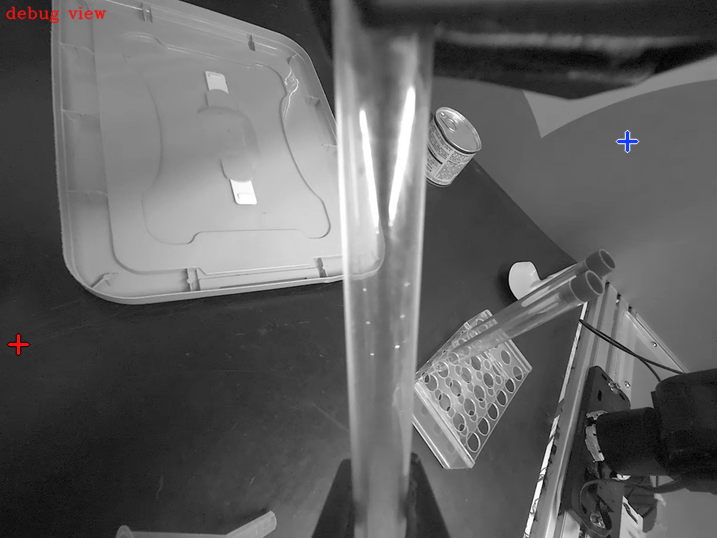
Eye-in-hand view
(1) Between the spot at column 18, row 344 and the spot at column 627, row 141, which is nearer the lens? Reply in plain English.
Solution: the spot at column 18, row 344
